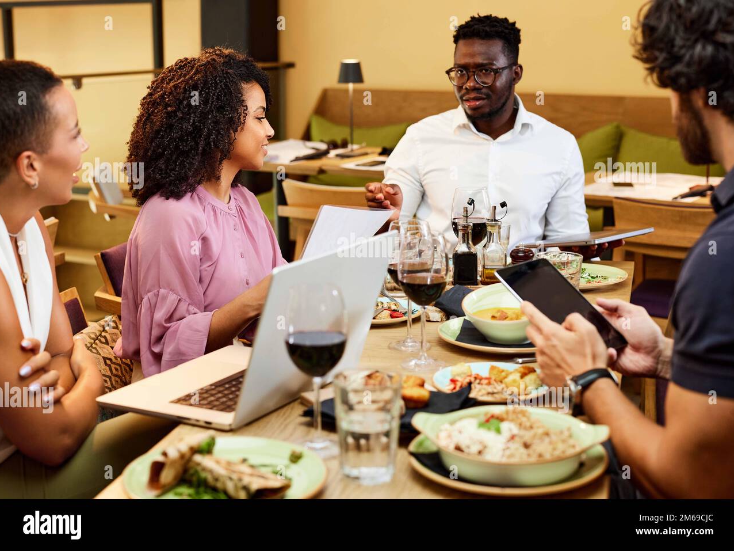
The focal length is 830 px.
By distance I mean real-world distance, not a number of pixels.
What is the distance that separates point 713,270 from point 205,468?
2.33ft

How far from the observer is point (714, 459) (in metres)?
1.10

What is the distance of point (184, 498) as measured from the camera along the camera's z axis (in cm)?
104

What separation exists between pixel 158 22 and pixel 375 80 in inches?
69.0

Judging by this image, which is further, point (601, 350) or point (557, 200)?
point (557, 200)

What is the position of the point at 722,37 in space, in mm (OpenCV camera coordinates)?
(496, -331, 1158)

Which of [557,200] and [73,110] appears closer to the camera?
[73,110]

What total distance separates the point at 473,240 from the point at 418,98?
3.88 m

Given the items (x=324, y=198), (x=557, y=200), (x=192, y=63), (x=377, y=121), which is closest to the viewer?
(x=192, y=63)

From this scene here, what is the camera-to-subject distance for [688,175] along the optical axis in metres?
4.48

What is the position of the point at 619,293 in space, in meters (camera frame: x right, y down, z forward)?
(0.64, 0.05, 2.10)

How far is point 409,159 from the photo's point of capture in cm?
306

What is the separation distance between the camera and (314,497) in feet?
3.44

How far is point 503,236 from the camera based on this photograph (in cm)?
221

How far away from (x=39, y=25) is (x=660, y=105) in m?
5.06

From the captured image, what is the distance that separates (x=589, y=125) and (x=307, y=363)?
4638 millimetres

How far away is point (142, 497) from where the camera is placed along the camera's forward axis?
102 centimetres

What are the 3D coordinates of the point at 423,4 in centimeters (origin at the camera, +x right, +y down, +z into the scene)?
(39, -190, 583)

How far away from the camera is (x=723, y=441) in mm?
1083

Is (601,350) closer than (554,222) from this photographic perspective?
Yes

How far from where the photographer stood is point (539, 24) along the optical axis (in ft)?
18.0

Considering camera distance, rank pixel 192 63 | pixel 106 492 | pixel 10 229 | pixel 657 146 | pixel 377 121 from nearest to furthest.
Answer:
pixel 106 492 → pixel 10 229 → pixel 192 63 → pixel 657 146 → pixel 377 121

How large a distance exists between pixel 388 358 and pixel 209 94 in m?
0.85
